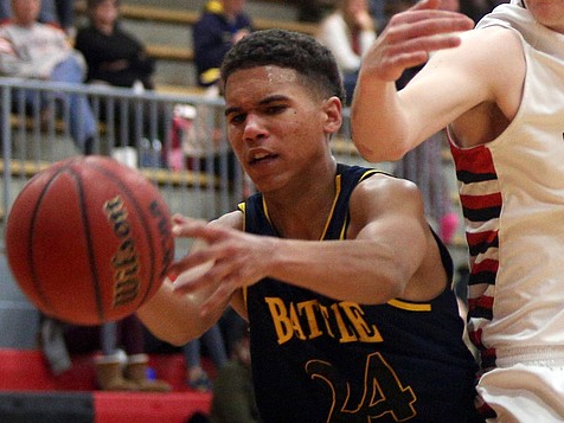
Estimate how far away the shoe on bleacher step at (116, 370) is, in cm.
869.5
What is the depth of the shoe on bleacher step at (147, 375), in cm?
883.6
